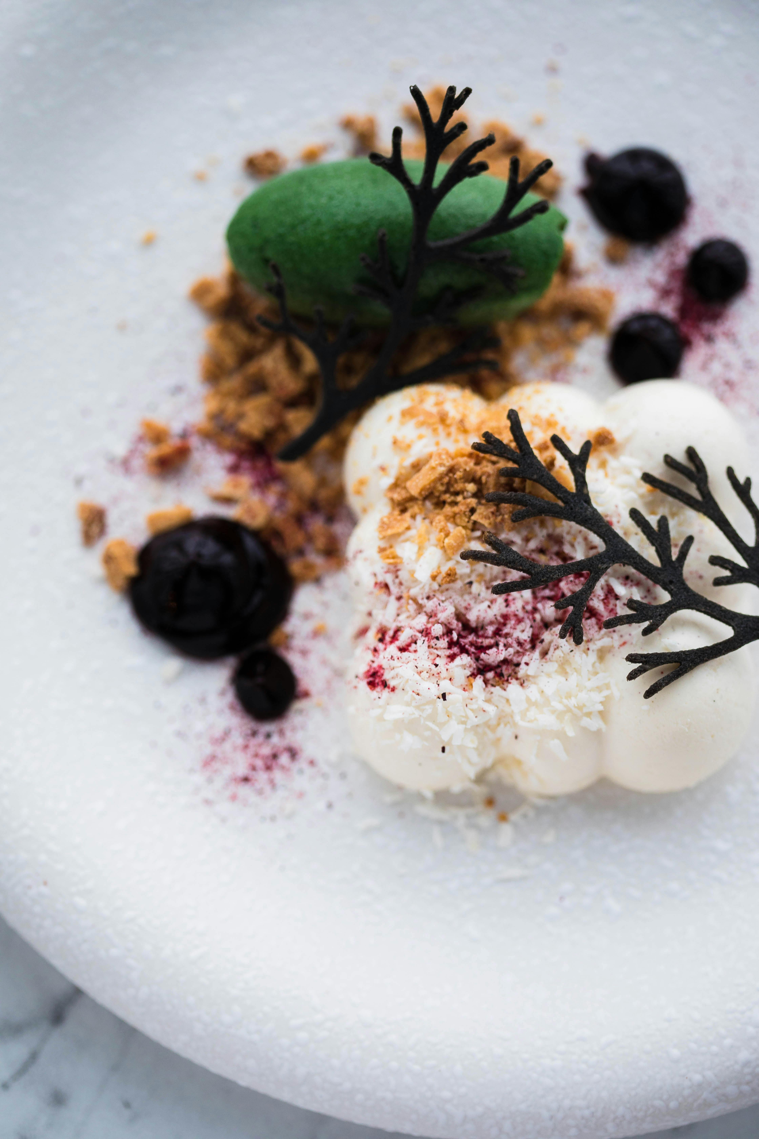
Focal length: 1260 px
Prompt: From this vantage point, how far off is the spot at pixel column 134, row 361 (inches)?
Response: ~8.9 in

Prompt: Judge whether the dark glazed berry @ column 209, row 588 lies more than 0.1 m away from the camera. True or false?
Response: true

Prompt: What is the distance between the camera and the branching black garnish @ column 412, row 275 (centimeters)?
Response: ~20.3 cm

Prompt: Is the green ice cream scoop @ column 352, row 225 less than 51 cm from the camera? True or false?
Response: true

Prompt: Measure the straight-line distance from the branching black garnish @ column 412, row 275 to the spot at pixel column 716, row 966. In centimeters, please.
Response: ~12.5 cm

